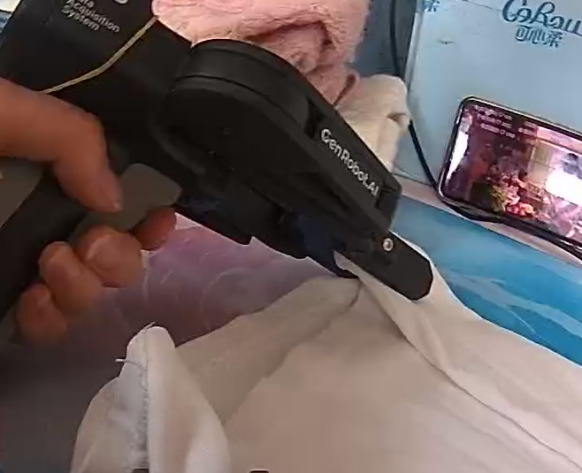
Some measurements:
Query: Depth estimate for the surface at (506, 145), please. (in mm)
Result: Close to 426 millimetres.
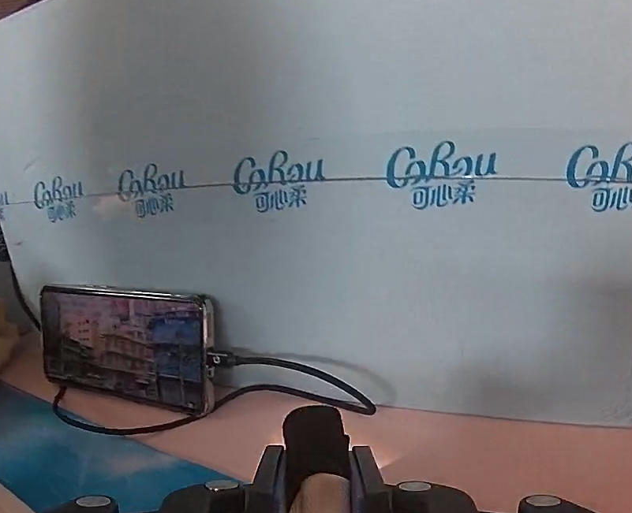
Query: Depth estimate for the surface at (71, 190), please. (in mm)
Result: Close to 373 millimetres.
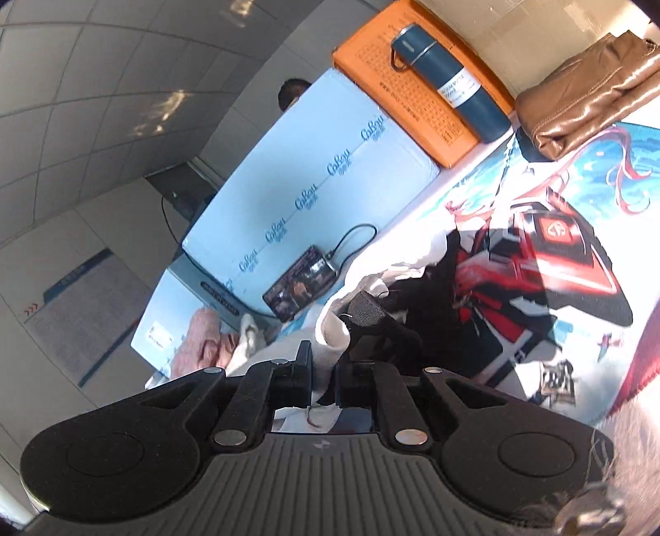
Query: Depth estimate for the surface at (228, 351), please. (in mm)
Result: Close to 542 millimetres.
